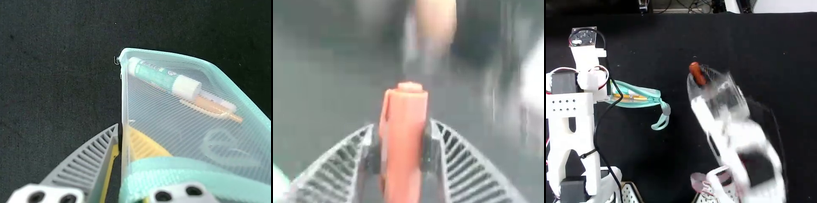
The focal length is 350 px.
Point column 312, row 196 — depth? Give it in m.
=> 0.095
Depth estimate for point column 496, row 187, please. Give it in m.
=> 0.097
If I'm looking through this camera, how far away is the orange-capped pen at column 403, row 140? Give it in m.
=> 0.130
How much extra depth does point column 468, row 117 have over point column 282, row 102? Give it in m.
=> 0.089
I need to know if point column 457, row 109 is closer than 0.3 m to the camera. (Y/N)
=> N
